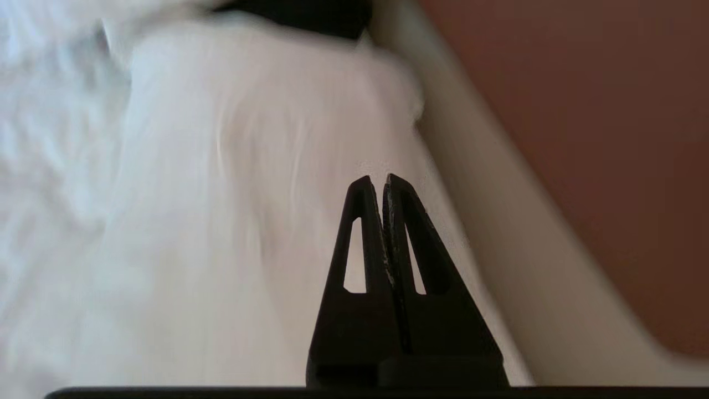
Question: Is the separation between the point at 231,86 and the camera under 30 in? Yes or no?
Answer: Yes.

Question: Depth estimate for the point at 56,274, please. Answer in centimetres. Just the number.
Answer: 42.9

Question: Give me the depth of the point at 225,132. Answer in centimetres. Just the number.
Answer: 37.5

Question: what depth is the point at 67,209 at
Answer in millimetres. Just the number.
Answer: 469

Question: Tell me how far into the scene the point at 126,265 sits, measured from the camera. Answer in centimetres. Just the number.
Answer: 44.8

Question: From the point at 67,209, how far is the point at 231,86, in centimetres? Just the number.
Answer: 28.3

